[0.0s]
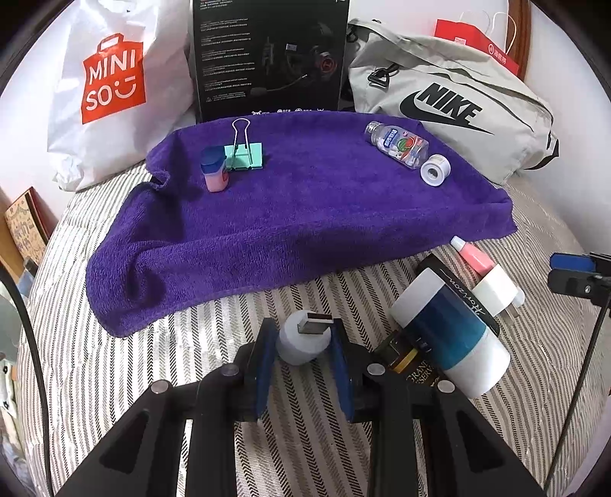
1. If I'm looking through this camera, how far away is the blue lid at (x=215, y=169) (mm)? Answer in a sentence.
The blue lid at (x=215, y=169) appears at a camera distance of 169 mm.
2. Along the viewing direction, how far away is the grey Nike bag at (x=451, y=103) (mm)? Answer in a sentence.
The depth at the grey Nike bag at (x=451, y=103) is 222 mm.
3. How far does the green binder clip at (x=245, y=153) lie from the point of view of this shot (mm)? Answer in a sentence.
The depth at the green binder clip at (x=245, y=153) is 207 mm.
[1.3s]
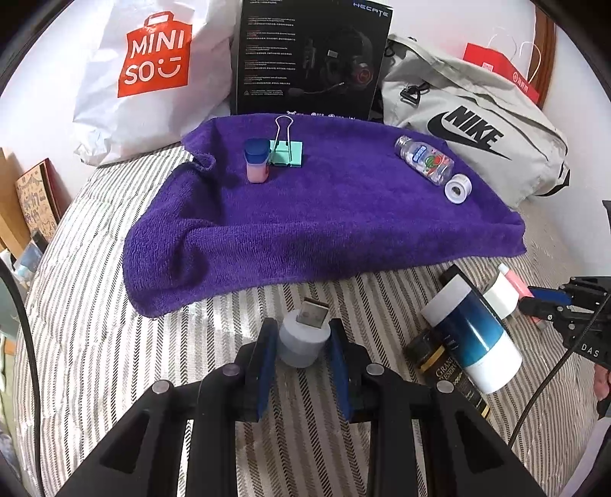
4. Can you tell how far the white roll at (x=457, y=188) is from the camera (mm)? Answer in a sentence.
The camera is separated from the white roll at (x=457, y=188) by 222 mm.
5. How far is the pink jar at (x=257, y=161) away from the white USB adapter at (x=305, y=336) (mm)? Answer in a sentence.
As the crow flies, the pink jar at (x=257, y=161) to the white USB adapter at (x=305, y=336) is 144 mm.
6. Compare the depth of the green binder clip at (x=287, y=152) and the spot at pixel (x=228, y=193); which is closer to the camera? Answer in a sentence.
Of the green binder clip at (x=287, y=152) and the spot at pixel (x=228, y=193), the shallower in depth is the spot at pixel (x=228, y=193).
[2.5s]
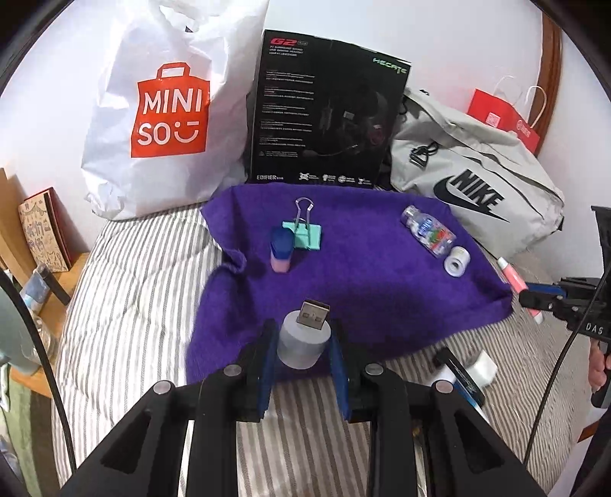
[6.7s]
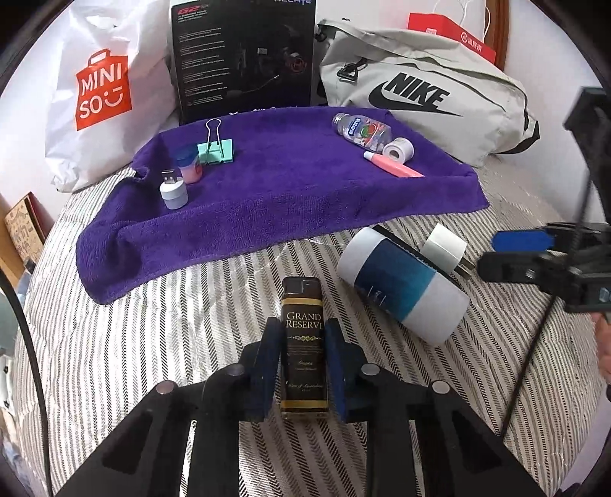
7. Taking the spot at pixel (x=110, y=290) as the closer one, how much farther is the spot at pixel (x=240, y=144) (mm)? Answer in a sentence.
Relative to the spot at pixel (x=110, y=290), the spot at pixel (x=240, y=144) is further back by 133 mm.
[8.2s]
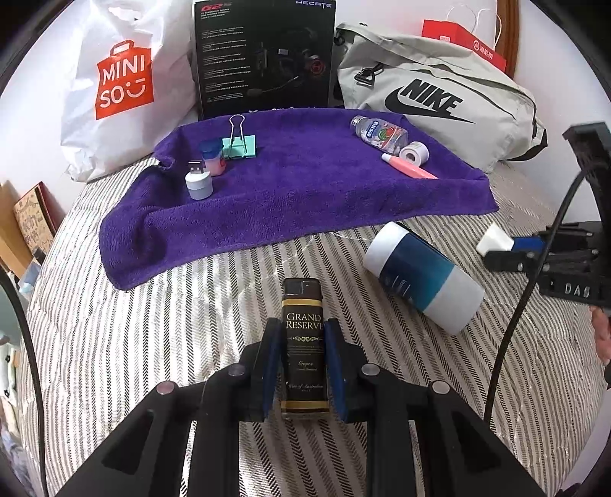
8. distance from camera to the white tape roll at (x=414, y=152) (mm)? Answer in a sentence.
Along the camera's viewing axis, the white tape roll at (x=414, y=152) is 225 mm out.
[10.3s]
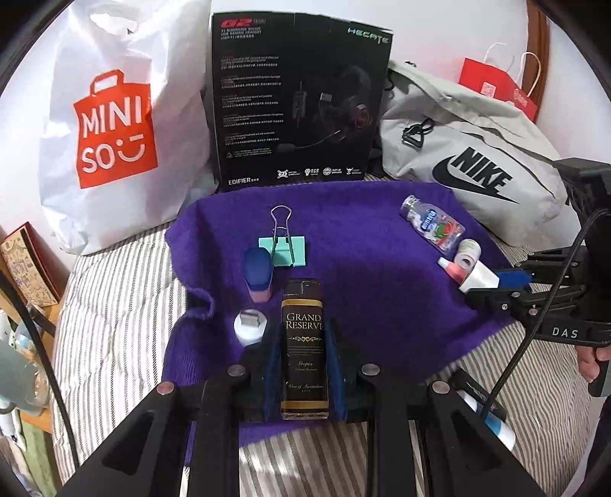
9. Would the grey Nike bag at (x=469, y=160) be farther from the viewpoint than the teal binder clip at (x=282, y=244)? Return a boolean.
True
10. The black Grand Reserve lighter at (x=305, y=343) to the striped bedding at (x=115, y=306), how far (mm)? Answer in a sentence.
Measured in 3D, the distance from the black Grand Reserve lighter at (x=305, y=343) to the striped bedding at (x=115, y=306) is 195 mm.
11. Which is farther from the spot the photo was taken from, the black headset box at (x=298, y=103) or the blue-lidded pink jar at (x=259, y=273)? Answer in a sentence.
From the camera's viewpoint, the farther of the black headset box at (x=298, y=103) and the blue-lidded pink jar at (x=259, y=273) is the black headset box.
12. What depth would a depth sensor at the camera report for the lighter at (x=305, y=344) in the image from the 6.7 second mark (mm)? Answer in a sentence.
In camera coordinates, the lighter at (x=305, y=344) in the image from the 6.7 second mark has a depth of 113 mm.
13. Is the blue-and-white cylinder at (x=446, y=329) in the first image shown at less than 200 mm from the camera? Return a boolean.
True
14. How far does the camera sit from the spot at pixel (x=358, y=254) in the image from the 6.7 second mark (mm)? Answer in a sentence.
As far as I can tell, the spot at pixel (x=358, y=254) in the image from the 6.7 second mark is 122 mm from the camera.
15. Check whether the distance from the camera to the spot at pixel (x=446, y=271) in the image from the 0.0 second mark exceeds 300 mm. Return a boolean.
False
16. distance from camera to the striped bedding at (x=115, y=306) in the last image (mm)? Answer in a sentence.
The depth at the striped bedding at (x=115, y=306) in the last image is 175 mm.
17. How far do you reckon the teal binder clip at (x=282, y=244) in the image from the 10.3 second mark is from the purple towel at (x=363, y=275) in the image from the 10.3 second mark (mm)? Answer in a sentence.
Going straight from the teal binder clip at (x=282, y=244) in the image from the 10.3 second mark to the purple towel at (x=363, y=275) in the image from the 10.3 second mark covers 79 mm.
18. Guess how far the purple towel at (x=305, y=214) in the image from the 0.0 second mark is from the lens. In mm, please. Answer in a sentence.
The image puts the purple towel at (x=305, y=214) in the image from the 0.0 second mark at a depth of 175 mm.
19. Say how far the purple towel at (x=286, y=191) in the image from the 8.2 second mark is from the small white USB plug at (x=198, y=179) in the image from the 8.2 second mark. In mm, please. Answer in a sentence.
Going straight from the purple towel at (x=286, y=191) in the image from the 8.2 second mark to the small white USB plug at (x=198, y=179) in the image from the 8.2 second mark covers 88 mm.
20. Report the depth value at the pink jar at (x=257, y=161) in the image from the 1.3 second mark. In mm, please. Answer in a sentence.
The image puts the pink jar at (x=257, y=161) in the image from the 1.3 second mark at a depth of 176 mm.
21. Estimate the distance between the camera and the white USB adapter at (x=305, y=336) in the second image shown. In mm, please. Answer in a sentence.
Measured from the camera, the white USB adapter at (x=305, y=336) in the second image shown is 100 mm away.
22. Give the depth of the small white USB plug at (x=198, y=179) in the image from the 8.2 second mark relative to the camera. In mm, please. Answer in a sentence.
The range from the camera to the small white USB plug at (x=198, y=179) in the image from the 8.2 second mark is 175 mm.
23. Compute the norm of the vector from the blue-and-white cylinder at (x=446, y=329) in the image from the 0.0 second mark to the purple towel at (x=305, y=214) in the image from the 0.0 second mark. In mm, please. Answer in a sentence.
The segment joining the blue-and-white cylinder at (x=446, y=329) in the image from the 0.0 second mark and the purple towel at (x=305, y=214) in the image from the 0.0 second mark has a length of 126 mm.
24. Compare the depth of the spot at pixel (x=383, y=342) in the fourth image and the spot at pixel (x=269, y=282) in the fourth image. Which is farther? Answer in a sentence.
Of the two, the spot at pixel (x=383, y=342) in the fourth image and the spot at pixel (x=269, y=282) in the fourth image, the farther is the spot at pixel (x=269, y=282) in the fourth image.
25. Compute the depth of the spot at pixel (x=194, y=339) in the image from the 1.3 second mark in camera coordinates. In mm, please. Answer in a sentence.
From the lens, the spot at pixel (x=194, y=339) in the image from the 1.3 second mark is about 117 mm away.
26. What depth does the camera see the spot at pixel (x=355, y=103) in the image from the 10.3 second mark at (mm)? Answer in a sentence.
As far as I can tell, the spot at pixel (x=355, y=103) in the image from the 10.3 second mark is 236 mm from the camera.
